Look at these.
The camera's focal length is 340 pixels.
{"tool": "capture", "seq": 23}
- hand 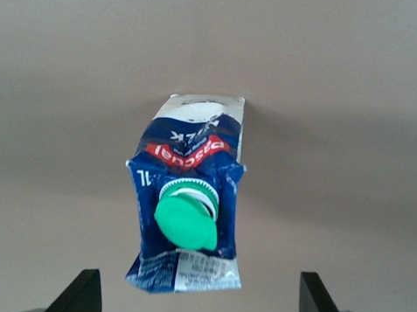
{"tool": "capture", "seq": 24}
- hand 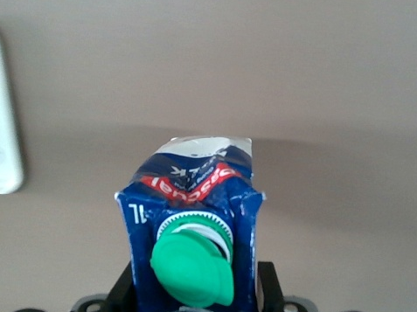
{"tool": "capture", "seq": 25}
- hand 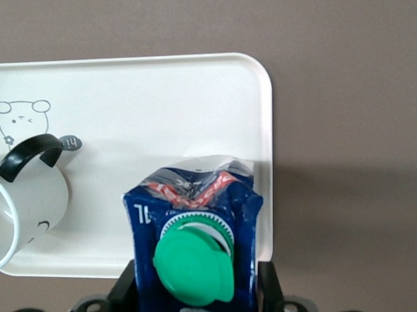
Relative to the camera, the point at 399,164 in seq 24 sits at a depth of 0.391 m.
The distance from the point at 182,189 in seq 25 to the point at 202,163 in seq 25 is 0.176 m.
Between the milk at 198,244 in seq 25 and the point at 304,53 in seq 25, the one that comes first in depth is the milk at 198,244 in seq 25.
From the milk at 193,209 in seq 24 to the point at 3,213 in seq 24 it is 0.447 m.
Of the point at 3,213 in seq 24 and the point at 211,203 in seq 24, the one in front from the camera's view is the point at 211,203 in seq 24.
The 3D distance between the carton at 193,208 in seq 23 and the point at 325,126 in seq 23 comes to 0.227 m.
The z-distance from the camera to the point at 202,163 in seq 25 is 0.320 m.
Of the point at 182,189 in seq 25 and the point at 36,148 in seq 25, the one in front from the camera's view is the point at 182,189 in seq 25.
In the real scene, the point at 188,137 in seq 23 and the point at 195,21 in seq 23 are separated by 0.148 m, point to point.
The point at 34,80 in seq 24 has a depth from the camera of 0.410 m.
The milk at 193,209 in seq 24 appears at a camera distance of 0.127 m.
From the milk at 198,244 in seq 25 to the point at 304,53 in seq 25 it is 0.239 m.
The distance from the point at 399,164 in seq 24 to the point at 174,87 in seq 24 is 0.282 m.
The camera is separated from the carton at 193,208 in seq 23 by 0.157 m.
